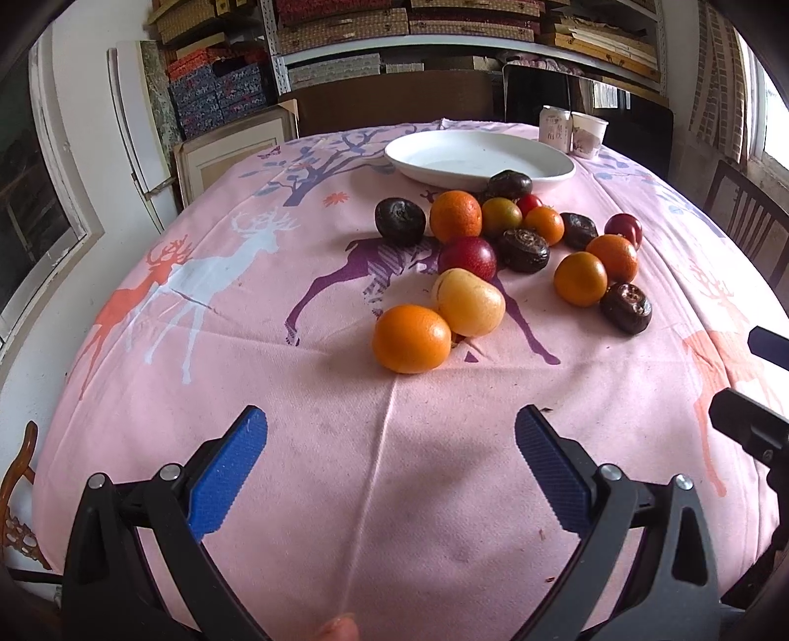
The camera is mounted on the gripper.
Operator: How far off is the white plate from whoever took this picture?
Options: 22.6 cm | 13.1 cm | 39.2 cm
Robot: 39.2 cm
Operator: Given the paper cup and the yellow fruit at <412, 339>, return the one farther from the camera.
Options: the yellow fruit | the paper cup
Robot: the paper cup
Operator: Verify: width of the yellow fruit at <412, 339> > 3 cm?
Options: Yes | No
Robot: Yes
